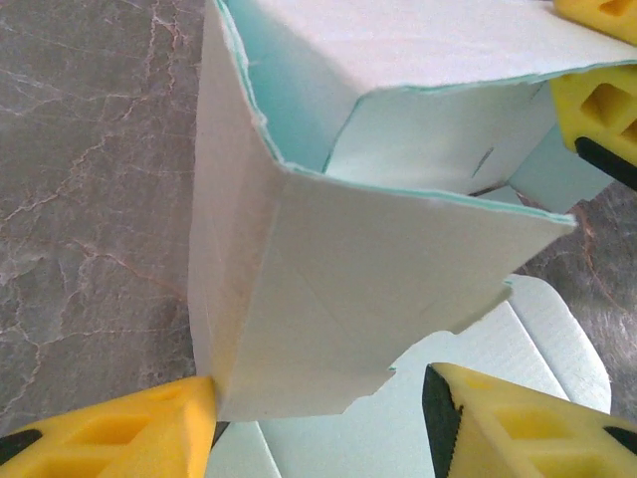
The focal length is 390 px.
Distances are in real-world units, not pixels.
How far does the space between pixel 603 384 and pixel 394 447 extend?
13.3 centimetres

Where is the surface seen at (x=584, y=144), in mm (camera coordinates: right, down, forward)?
(84, -30, 121)

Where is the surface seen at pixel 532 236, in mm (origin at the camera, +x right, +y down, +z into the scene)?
(35, -1, 62)

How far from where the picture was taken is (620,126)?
0.11 meters

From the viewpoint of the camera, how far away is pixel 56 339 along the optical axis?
11.8 cm

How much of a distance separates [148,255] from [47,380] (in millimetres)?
48

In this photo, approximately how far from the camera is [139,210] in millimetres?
145

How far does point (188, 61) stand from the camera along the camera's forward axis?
0.610 feet

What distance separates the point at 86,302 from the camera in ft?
0.41

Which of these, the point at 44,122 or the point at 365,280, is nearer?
the point at 365,280

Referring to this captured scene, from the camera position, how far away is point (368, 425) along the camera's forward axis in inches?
5.65

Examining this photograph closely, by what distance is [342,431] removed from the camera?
0.14 meters

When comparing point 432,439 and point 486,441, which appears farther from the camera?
point 432,439

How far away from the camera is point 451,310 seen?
0.08m

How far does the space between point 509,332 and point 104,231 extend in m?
0.18

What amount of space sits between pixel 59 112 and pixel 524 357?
22.9cm

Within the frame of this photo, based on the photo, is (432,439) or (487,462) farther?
(432,439)

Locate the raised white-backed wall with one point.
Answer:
[329, 299]
